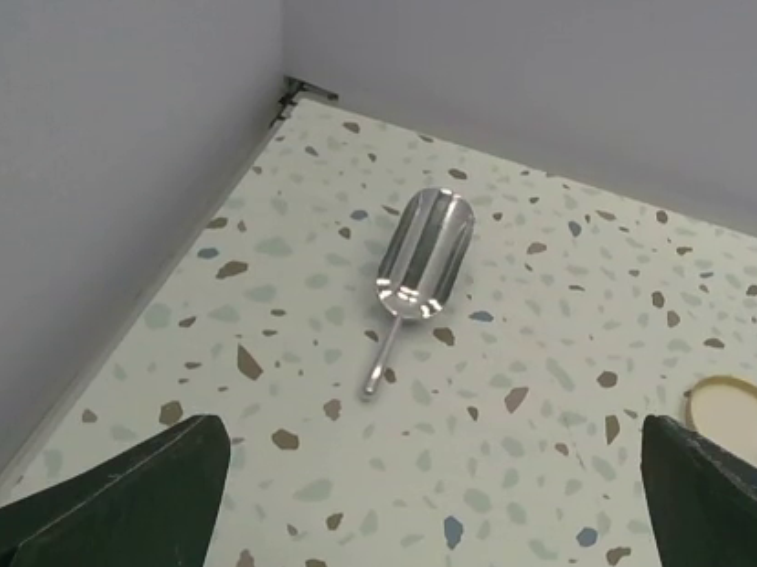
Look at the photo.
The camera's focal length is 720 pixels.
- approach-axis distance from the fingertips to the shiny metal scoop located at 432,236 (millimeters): 326
